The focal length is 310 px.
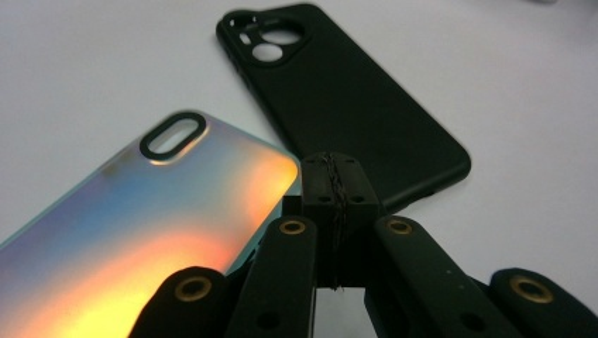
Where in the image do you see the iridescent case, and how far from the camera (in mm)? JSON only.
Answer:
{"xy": [143, 211], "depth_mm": 125}

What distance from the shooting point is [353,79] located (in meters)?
0.170

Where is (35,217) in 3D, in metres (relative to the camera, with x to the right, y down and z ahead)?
(-0.105, 0.019, 0.121)

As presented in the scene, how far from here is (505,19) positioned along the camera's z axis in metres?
0.245

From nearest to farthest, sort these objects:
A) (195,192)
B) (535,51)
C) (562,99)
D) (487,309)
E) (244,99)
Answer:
(487,309), (195,192), (244,99), (562,99), (535,51)

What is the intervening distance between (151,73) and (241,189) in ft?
0.318

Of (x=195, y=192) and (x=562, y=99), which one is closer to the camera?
(x=195, y=192)

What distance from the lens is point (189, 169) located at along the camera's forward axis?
13.8 cm

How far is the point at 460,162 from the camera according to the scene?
139mm

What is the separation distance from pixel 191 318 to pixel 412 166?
0.372ft

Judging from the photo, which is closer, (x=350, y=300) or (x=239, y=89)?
(x=350, y=300)

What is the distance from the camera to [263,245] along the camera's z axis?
0.066 m

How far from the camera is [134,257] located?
11.4 centimetres

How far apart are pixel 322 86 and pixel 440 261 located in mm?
123

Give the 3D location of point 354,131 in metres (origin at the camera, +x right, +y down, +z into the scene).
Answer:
(0.027, -0.018, 0.147)

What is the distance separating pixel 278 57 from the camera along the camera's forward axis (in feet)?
0.590

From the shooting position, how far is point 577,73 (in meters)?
0.208

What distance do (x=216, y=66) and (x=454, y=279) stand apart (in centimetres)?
17.1
